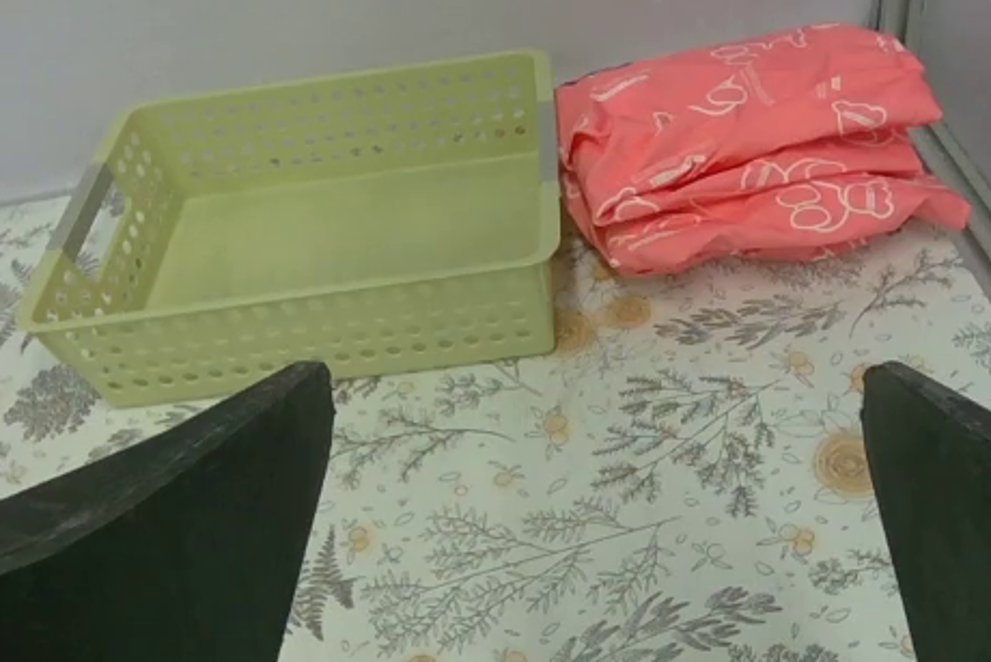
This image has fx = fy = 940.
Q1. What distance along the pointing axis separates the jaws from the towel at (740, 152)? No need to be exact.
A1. 32 cm

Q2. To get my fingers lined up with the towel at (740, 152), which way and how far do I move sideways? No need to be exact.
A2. 8 cm right

